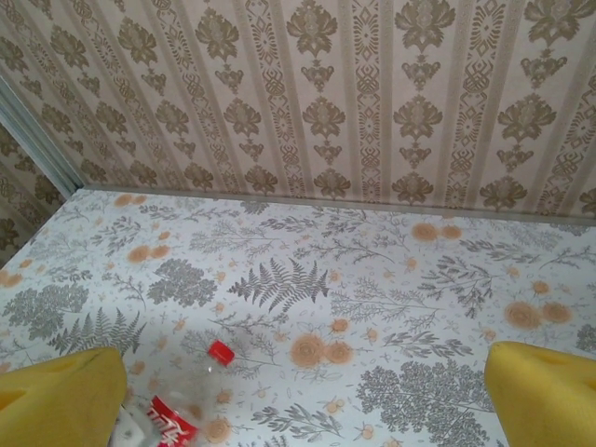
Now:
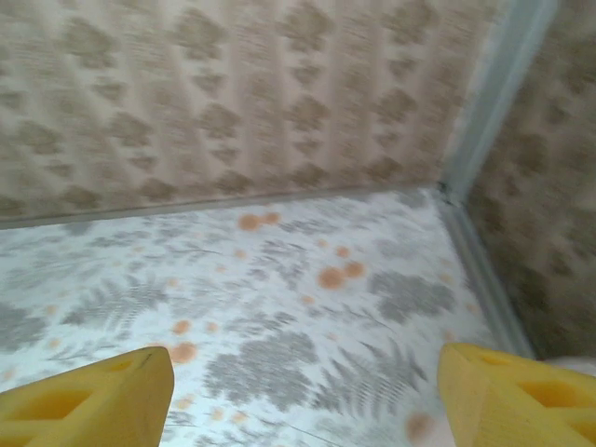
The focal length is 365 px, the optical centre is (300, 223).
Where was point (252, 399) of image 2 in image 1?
[410, 431]
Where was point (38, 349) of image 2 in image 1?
[206, 309]
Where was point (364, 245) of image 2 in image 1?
[572, 286]
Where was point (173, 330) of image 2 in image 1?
[331, 326]
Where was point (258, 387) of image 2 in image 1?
[419, 419]
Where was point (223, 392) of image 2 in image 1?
[378, 410]
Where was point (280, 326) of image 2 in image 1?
[452, 355]
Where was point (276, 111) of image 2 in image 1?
[488, 110]
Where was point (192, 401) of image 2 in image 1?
[342, 409]
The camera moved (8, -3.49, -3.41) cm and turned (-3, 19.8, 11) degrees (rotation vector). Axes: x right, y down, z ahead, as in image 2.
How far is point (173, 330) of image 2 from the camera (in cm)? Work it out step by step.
Match in image 1: (331, 326)
Lens distortion: small
Without the rotation = (331, 326) rotated by (3, -19.8, -11) degrees = (222, 312)
Shift in x = 222 - 173 = 49 px
Pixels from centre = 222 - 300 = -78 px
Depth = (focal length · move right - pixels from centre · move ahead) / shift = (365 · 8 - (-78) · (-3.41)) / 49 = (2920 - 265.98) / 49 = 2654.02 / 49 = 54.2 cm
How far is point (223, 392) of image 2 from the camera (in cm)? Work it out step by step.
Match in image 1: (378, 410)
Lens distortion: small
Without the rotation = (378, 410) rotated by (3, -19.8, -11) degrees = (282, 376)
Shift in x = 282 - 223 = 59 px
Pixels from centre = 282 - 300 = -18 px
Depth = (focal length · move right - pixels from centre · move ahead) / shift = (365 · 8 - (-18) · (-3.41)) / 59 = (2920 - 61.38) / 59 = 2858.62 / 59 = 48.5 cm
